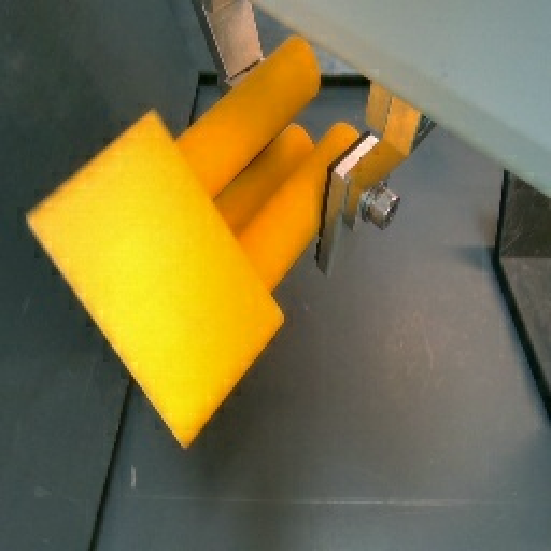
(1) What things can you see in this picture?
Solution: I can see a yellow object with a flat plate and round posts, metal gripper parts with a bolt, a pale panel at the top, and dark grey surfaces.
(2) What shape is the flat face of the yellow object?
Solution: The flat face is roughly rectangular.
(3) Would the point at (151, 276) be farther from the viewpoint than the surface at (76, 123)?
Solution: No.
(4) how far apart the point at (151, 276) and the surface at (132, 519)
(in centimetres) Reply in plain English.
Solution: 9.9 cm
(5) i need the depth for the surface at (334, 481)
(in centimetres) Reply in plain English.
Solution: That's 15.0 cm.
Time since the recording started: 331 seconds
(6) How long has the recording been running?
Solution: The recording has been running for 331 seconds.
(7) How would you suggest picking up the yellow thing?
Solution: Grip it gently but firmly by one of its round posts, keeping the flat plate clear of the surfaces around it.
